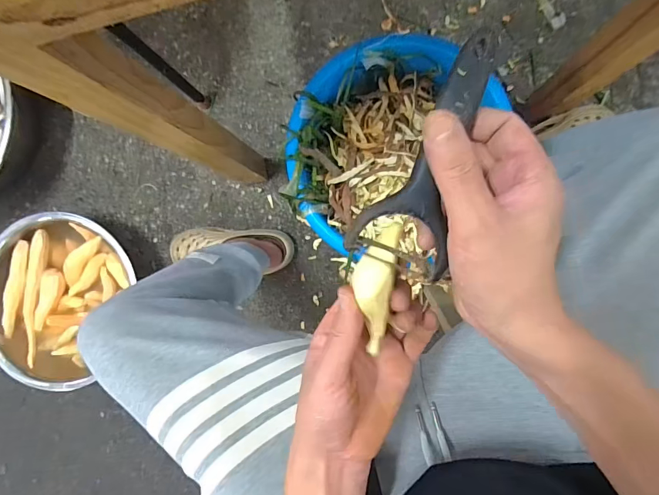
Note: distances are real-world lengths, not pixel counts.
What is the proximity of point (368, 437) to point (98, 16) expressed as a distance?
35.9 cm

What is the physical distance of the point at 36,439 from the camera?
102.7 cm

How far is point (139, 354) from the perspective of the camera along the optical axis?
43.6 centimetres

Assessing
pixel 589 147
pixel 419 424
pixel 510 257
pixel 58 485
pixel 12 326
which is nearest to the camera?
pixel 510 257

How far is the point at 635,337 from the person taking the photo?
0.347 meters

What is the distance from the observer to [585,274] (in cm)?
37.8

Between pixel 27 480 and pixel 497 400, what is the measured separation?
4.028 ft

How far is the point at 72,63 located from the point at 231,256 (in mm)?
438

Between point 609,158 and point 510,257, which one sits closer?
point 510,257

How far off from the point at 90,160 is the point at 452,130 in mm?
1050

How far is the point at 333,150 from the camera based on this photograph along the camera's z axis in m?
0.678

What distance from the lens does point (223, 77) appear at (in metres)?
0.971

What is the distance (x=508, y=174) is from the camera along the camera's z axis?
0.226m

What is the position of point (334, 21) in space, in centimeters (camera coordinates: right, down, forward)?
(1.2, -52.6, 93.3)

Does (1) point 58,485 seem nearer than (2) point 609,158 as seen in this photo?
No

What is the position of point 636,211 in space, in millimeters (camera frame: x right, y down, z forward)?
(280, -32, 365)

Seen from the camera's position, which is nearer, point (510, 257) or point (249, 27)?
point (510, 257)

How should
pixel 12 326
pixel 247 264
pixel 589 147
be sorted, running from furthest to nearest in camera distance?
pixel 12 326 > pixel 247 264 > pixel 589 147

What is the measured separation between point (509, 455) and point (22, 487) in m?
1.255

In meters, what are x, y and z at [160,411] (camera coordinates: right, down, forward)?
(-0.179, 0.173, 0.423)

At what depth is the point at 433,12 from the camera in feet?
2.990

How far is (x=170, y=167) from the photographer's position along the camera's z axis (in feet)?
3.221

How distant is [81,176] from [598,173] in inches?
42.65
